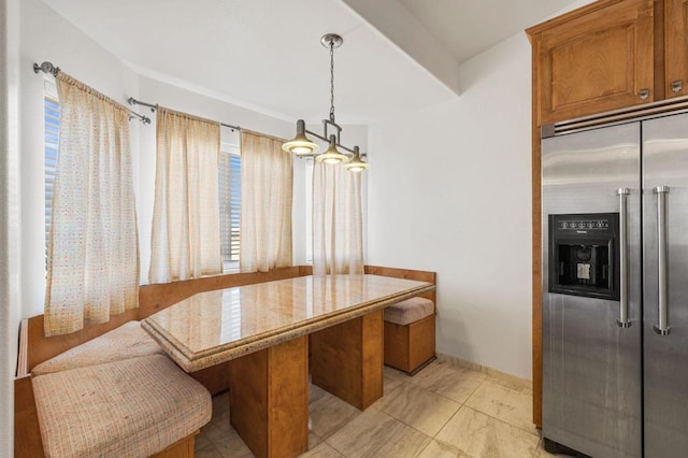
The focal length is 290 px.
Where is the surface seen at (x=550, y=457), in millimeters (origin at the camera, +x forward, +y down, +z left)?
(1638, 1278, -1158)

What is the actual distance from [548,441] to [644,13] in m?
2.29

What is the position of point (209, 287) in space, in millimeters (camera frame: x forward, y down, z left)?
(2674, 535, 1232)

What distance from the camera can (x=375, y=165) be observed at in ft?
11.3

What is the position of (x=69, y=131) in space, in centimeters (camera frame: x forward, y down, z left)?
(176, -59, 166)

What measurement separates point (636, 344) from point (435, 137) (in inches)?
85.7

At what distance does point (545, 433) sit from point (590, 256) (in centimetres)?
103

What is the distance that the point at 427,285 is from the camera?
90.5 inches

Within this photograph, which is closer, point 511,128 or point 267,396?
point 267,396

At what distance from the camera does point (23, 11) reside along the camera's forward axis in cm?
157

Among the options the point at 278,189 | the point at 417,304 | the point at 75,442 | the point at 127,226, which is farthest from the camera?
the point at 278,189

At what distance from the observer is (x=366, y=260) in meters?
3.53

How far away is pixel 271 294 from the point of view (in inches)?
79.5

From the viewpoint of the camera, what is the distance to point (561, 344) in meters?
1.61

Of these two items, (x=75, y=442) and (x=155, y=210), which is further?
(x=155, y=210)

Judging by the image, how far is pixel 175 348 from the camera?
1134mm

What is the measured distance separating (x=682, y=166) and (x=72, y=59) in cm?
336

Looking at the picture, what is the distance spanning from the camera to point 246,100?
2936 millimetres

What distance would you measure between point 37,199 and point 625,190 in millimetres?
3141

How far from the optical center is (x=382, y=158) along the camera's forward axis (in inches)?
133

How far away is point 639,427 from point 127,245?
3.16m

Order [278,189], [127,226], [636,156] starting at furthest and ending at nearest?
[278,189], [127,226], [636,156]

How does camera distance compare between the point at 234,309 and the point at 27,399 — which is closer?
the point at 27,399
